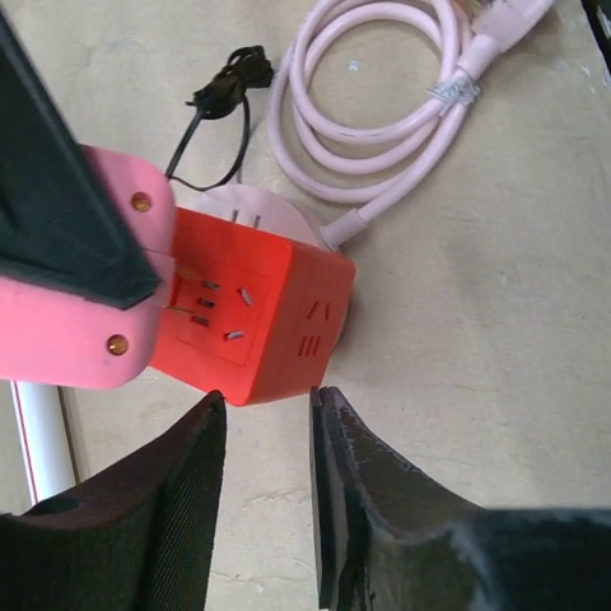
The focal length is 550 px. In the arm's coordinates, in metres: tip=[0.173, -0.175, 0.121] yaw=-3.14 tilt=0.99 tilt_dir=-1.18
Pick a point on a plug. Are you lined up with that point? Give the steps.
Plug: at (250, 325)
Where the gripper would land if it went straight down: (410, 375)
Offset right in the picture ≈ -0.025 m
Offset up in the picture ≈ 0.020 m
Picture right, in the arm's axes = (cos(yaw), sin(yaw)) = (cos(-3.14), sin(-3.14)) = (-1.000, -0.002)
Picture up, in the arm's axes = (-sin(yaw), cos(yaw)) = (0.002, -1.000)
Move = offset right · picture right + offset up · picture up = -0.025 · (-1.000, -0.002) + 0.020 · (0.002, -1.000) = (0.025, -0.020) m
New position = tip + move = (0.173, -0.175) + (0.025, -0.020) = (0.198, -0.195) m
Distance to move = √(0.025² + (-0.020)²) = 0.032 m
Lined up (within 0.02 m)? 0.032 ≥ 0.02, so no
